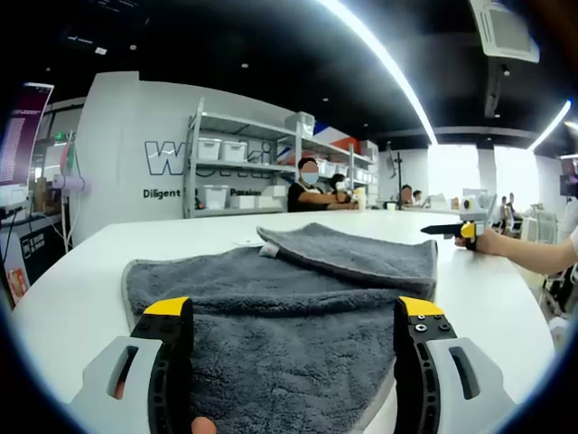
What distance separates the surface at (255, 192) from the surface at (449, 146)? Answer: 568 centimetres
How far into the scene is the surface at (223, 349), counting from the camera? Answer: 10 centimetres
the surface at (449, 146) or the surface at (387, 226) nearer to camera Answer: The surface at (387, 226)
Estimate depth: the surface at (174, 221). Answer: 79 centimetres
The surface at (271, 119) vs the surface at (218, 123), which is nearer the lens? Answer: The surface at (218, 123)
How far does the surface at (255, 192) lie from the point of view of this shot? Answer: 311 centimetres
